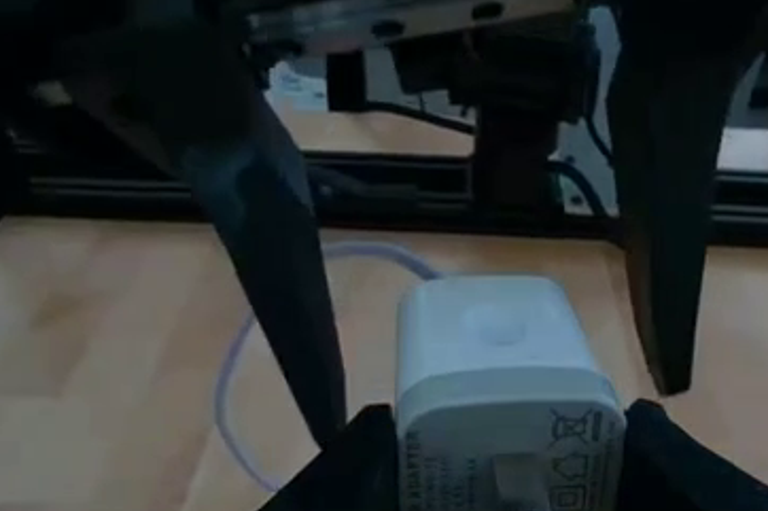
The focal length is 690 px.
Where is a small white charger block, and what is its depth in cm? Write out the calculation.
Location: (505, 391)
Edges: (397, 423), (624, 423)
Size in the image = 624 - 397 = 227 px
Actual size: about 3.0 cm
Distance from the camera = focal length * actual size / size in the image = 690 * 3.0 / 227 = 9.1 cm
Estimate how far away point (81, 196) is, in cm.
46.8
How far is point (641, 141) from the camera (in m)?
0.124
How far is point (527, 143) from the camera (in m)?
0.432
